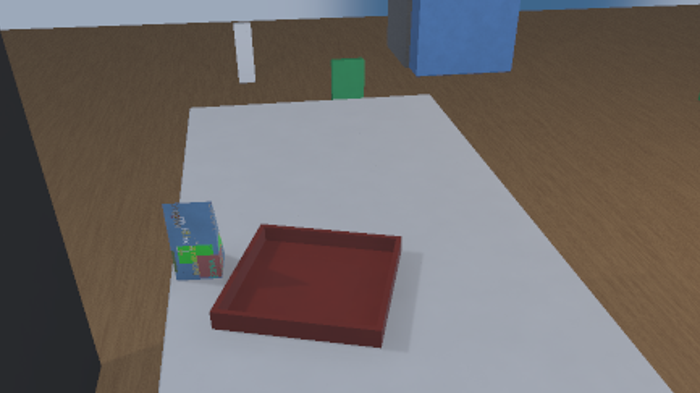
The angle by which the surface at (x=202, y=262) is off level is 90 degrees.
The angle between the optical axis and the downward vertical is 62 degrees.
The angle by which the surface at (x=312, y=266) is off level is 0 degrees.
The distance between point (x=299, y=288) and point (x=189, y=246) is 14.7 centimeters.
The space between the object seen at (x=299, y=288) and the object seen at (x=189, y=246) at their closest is 2.3 centimeters.
